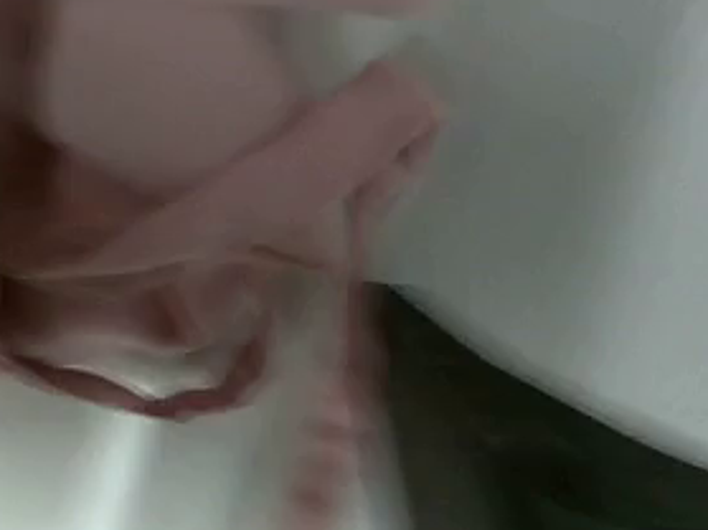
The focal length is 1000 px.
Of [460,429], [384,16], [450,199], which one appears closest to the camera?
[460,429]

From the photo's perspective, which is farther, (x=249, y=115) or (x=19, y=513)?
(x=19, y=513)

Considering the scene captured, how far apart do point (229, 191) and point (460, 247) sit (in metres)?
0.04

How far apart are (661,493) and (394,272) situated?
73 mm

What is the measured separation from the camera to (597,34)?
0.13 m

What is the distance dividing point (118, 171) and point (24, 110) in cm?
1.3

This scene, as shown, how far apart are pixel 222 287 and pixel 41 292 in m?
0.02

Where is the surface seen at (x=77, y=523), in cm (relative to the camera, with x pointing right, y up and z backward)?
(-4.6, -4.3, -16.3)

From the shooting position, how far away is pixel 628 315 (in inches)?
5.99

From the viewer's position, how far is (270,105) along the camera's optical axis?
0.12 m

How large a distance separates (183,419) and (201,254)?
1.54 inches

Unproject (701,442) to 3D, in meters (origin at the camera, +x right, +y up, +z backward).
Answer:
(0.051, -0.026, -0.164)

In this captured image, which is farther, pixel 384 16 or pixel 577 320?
pixel 577 320

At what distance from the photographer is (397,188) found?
13.7cm

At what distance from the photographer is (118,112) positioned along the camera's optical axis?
0.11m

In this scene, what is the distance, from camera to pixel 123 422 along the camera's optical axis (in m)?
0.15

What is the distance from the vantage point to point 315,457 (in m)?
0.16

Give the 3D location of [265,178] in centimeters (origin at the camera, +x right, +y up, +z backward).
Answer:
(-1.1, 1.0, -12.0)

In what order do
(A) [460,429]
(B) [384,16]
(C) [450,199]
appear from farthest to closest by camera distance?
(C) [450,199] → (B) [384,16] → (A) [460,429]

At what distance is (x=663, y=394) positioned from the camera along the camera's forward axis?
0.521 feet

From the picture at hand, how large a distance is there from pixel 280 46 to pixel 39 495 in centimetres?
8.7

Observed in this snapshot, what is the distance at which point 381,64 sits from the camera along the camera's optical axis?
0.13m

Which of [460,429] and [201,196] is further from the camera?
[201,196]
